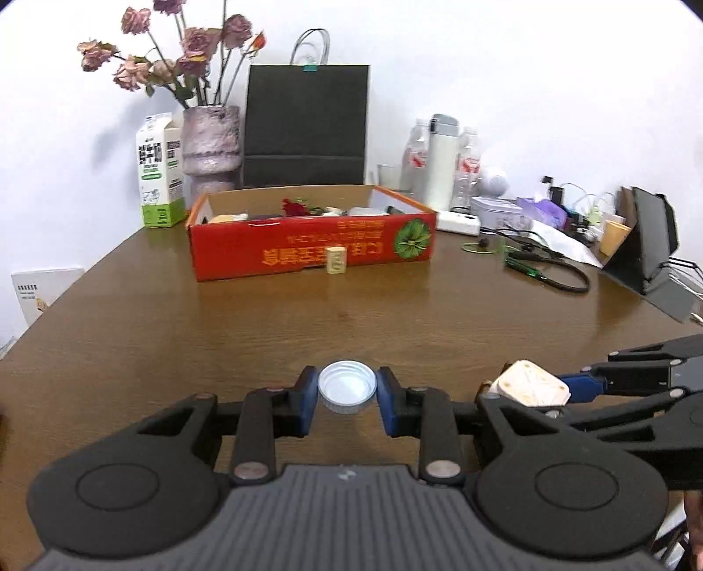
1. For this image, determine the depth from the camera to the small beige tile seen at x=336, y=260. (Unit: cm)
40.2 centimeters
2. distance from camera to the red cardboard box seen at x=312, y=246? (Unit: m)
0.396 meters
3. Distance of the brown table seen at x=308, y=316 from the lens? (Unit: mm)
317 millimeters
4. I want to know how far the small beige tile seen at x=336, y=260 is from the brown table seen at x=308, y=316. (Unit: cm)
10.9 centimeters
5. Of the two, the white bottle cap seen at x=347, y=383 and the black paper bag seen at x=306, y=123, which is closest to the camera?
The white bottle cap
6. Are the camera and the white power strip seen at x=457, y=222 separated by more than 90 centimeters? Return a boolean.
False
